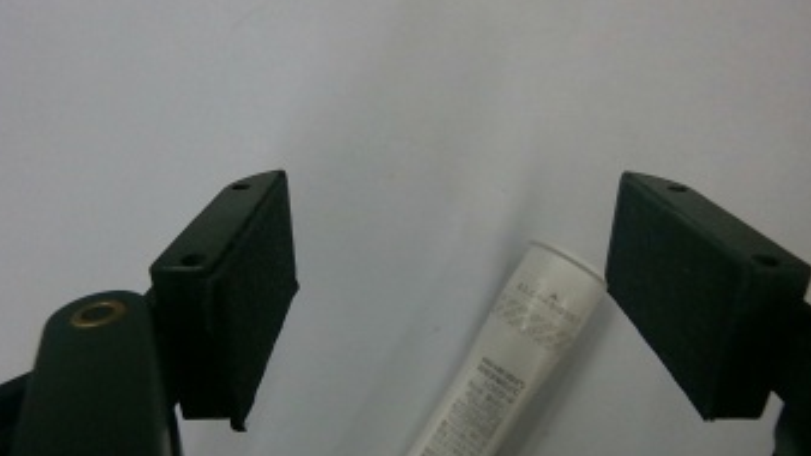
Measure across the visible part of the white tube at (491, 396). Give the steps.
True size ≈ 2.1 cm
Endpoints: (456, 376), (520, 414)
Apparent size = √((520 - 456)² + (414 - 376)²) = 74 px
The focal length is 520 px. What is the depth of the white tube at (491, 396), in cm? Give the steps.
Depth = focal length · true size / apparent size = 520 · 2.1 / 74 = 14.8 cm
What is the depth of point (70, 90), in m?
0.209
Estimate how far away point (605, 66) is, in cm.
17.4
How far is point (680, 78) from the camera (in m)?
0.169
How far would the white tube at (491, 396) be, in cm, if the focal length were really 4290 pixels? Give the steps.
Depth = focal length · true size / apparent size = 4290 · 2.1 / 74 = 121.7 cm
